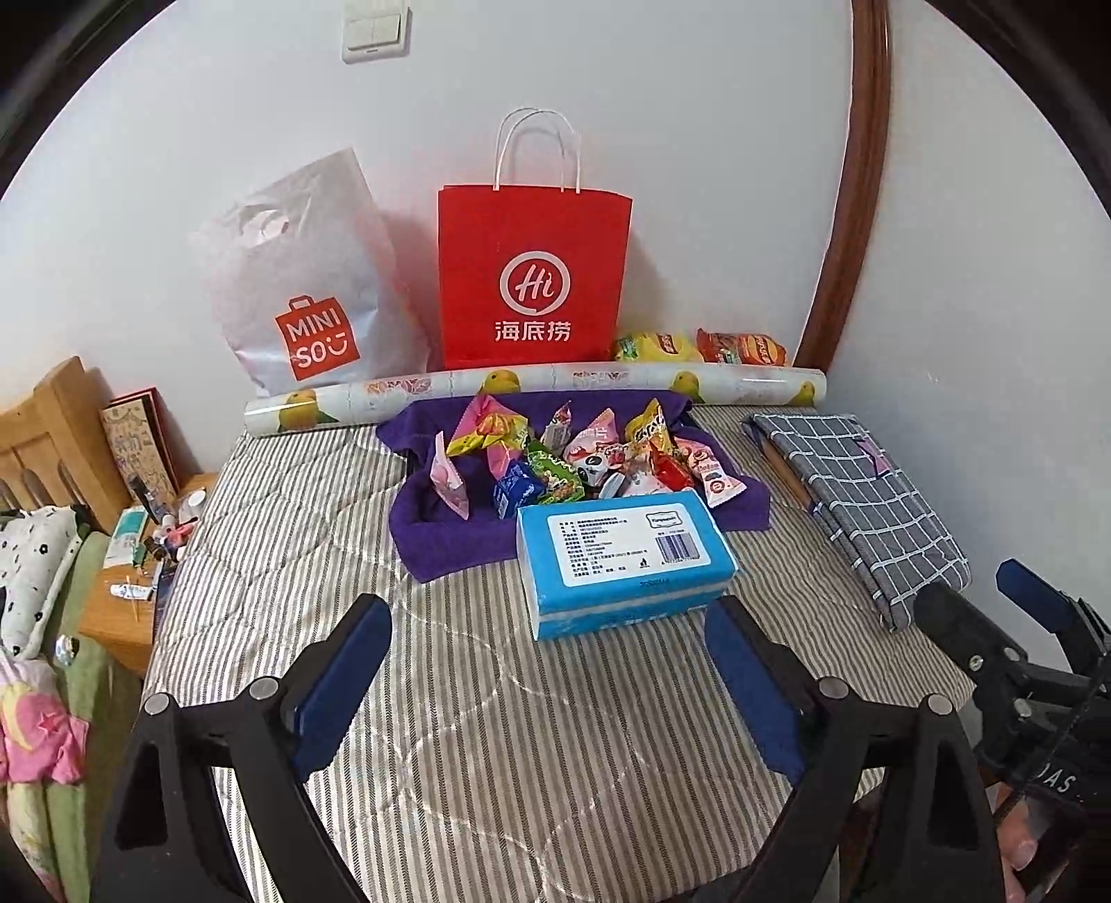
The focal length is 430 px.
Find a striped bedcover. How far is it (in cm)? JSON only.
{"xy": [312, 527], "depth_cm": 36.9}
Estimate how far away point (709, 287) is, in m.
0.634
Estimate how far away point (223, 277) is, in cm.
33.9
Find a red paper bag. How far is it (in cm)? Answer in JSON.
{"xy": [535, 277], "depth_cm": 46.7}
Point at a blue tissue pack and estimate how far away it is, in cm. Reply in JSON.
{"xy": [625, 563], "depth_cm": 29.4}
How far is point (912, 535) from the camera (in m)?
0.385
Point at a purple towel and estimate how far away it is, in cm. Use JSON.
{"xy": [444, 535], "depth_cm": 33.3}
